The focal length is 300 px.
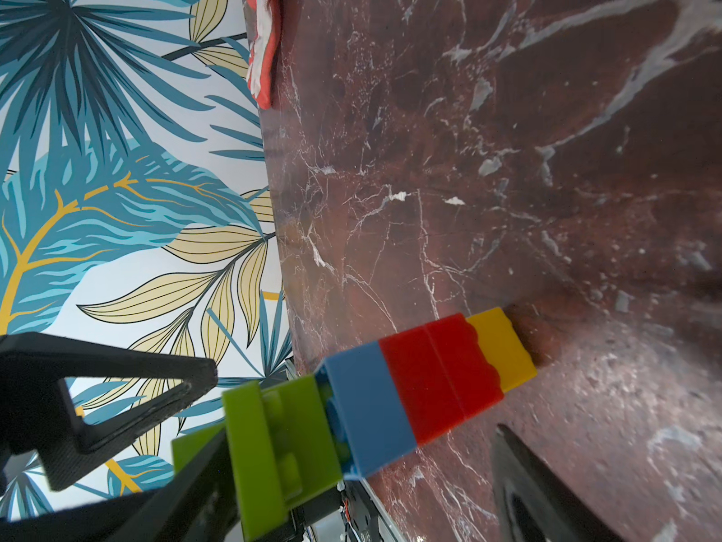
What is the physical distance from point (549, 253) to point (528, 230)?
0.013 m

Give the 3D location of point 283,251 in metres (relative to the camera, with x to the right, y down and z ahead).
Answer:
(-0.140, -0.034, 0.551)

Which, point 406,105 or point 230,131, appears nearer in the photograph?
point 406,105

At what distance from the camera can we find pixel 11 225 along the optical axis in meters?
0.474

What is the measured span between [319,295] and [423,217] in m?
0.246

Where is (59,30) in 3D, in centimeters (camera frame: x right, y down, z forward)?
(-47.7, -35.4, 47.7)

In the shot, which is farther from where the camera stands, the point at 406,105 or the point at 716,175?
the point at 406,105

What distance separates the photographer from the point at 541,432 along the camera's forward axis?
14.6cm

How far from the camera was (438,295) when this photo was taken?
0.195m

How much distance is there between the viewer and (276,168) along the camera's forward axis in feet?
1.646

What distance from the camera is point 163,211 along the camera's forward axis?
56.6 cm

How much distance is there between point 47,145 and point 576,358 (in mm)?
723

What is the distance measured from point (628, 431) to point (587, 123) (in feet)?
0.348

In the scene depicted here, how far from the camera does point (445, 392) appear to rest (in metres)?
0.100

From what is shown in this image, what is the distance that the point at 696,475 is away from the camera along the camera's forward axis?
99 millimetres

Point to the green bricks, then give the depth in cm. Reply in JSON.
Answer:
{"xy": [279, 436], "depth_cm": 8.5}

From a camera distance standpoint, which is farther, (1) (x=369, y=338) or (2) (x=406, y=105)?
(1) (x=369, y=338)

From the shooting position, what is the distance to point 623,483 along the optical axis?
0.387 ft
